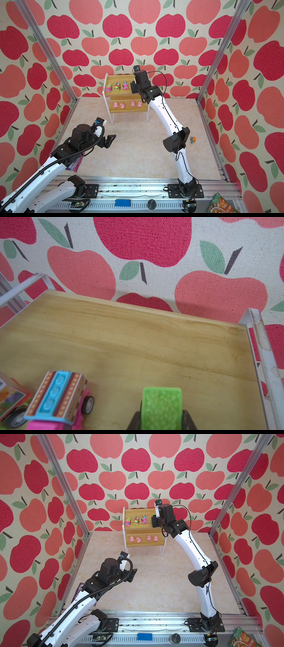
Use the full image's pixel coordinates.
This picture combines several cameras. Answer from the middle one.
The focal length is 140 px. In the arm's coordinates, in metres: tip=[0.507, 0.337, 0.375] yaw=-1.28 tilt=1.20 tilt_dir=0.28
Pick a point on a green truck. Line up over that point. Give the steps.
Green truck: pixel (160, 429)
Going straight down, the gripper lands at: (160, 419)
Error right in the image ≈ 0.001 m
Error up in the image ≈ -0.009 m
Image right, in the arm's axes = (cos(yaw), sin(yaw)) = (cos(-1.28), sin(-1.28)) = (0.287, -0.958)
Image up, in the arm's axes = (-sin(yaw), cos(yaw)) = (0.958, 0.287)
Move = error right · image right + error up · image up = 0.001 · (0.287, -0.958) + (-0.009) · (0.958, 0.287) = (-0.008, -0.004) m
New position = tip + move = (0.507, 0.337) + (-0.008, -0.004) = (0.499, 0.333) m
Distance to move = √((-0.008)² + (-0.004)²) = 0.009 m
Already lined up (within 0.02 m)? 0.009 < 0.02, so yes
